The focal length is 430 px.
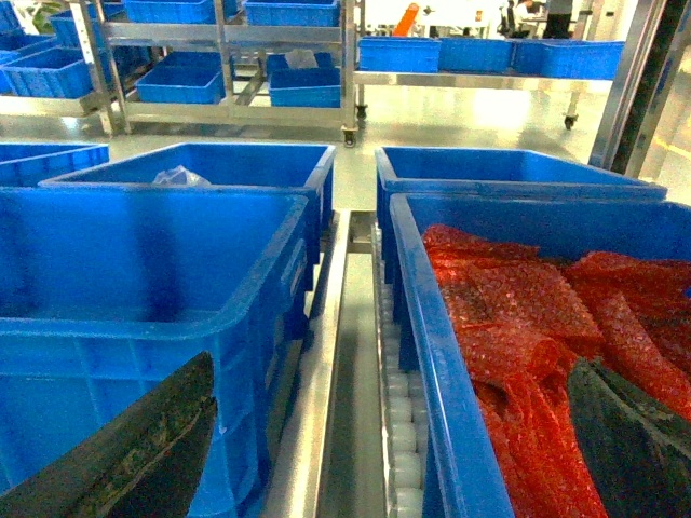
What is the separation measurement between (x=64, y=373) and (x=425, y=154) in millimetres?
847

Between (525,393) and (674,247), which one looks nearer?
(525,393)

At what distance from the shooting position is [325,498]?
32.7 cm

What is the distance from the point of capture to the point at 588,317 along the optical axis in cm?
39.2

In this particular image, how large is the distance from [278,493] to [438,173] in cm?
78.9

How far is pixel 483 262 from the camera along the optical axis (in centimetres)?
48.9

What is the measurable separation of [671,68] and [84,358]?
913 mm

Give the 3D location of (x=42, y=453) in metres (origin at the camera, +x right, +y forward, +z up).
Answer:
(-0.186, 0.257, -0.111)

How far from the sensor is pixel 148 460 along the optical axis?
73mm

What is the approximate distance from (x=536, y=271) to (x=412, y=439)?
0.713 feet

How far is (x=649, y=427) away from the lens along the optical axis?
2.95 inches

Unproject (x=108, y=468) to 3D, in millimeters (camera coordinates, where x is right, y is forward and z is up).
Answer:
(-37, 65, -30)

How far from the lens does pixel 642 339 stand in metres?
0.38

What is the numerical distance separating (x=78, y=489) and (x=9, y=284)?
64.6cm

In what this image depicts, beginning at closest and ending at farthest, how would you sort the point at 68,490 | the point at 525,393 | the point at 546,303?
1. the point at 68,490
2. the point at 525,393
3. the point at 546,303

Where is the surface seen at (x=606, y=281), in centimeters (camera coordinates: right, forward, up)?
(27.4, 46.7, -1.4)

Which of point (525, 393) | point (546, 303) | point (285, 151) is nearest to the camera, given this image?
point (525, 393)

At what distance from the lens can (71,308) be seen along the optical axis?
574 millimetres

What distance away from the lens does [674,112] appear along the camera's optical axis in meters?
0.76

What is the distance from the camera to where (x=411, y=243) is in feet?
1.19

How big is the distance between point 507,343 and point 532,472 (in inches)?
4.89

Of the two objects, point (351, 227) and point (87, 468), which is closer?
point (87, 468)

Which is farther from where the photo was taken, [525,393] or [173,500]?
[525,393]
